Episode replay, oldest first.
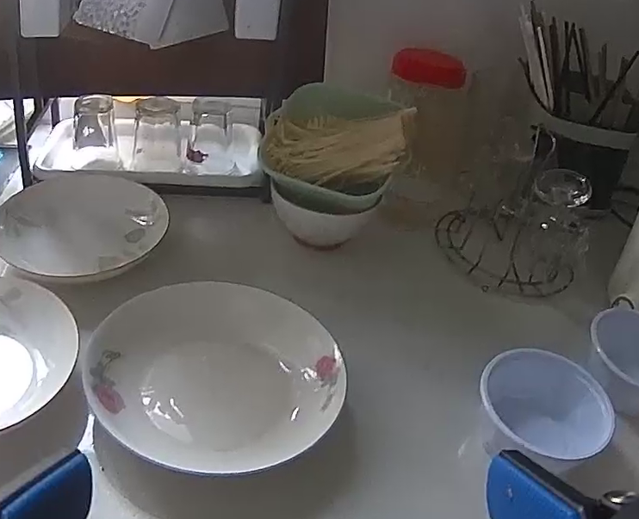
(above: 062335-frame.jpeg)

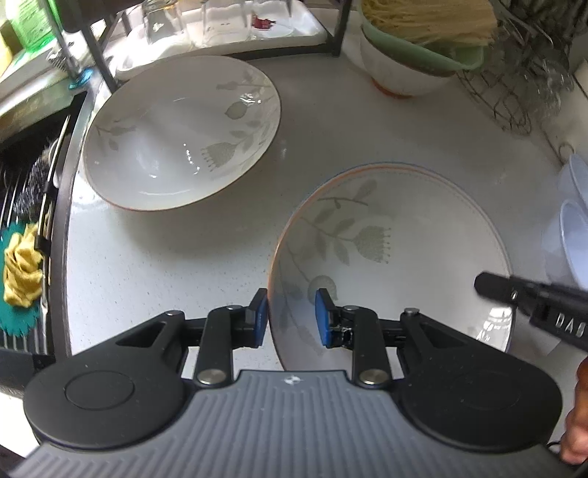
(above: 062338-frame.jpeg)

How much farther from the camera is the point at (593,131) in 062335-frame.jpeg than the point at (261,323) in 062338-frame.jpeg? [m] 0.65
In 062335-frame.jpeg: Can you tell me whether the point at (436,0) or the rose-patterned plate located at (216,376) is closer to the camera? rose-patterned plate located at (216,376)
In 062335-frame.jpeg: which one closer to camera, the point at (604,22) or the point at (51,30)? point at (51,30)
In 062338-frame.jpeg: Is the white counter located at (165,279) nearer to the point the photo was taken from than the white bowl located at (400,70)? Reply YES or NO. YES
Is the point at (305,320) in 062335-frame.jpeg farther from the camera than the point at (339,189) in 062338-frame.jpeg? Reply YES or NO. YES
